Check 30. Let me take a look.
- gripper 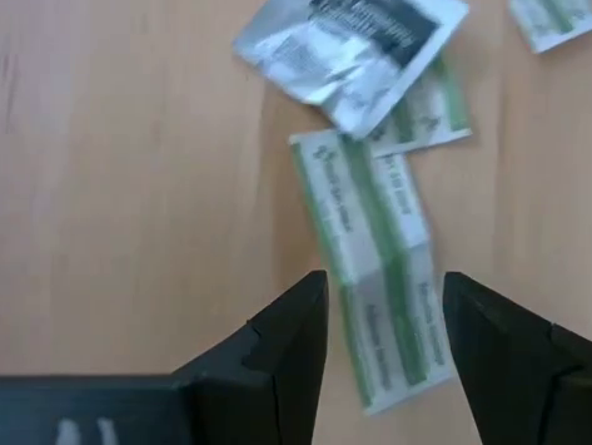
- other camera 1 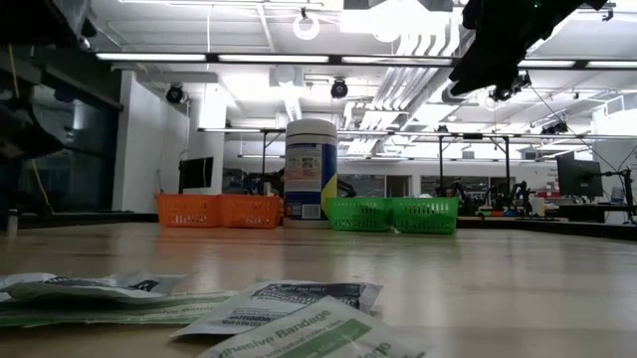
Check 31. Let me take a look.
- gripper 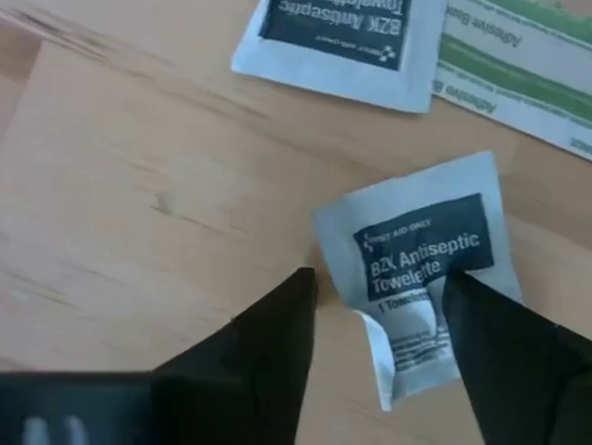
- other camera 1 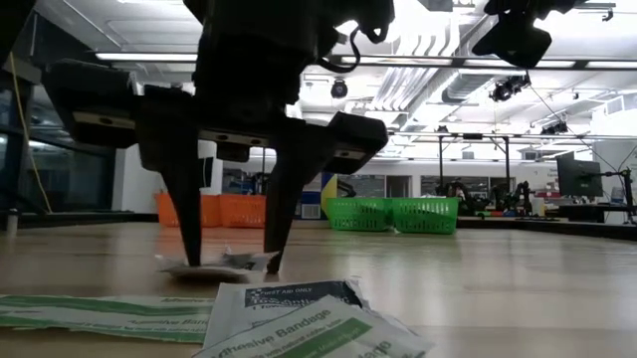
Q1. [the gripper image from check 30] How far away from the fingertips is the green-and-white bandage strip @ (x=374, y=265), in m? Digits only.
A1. 0.019

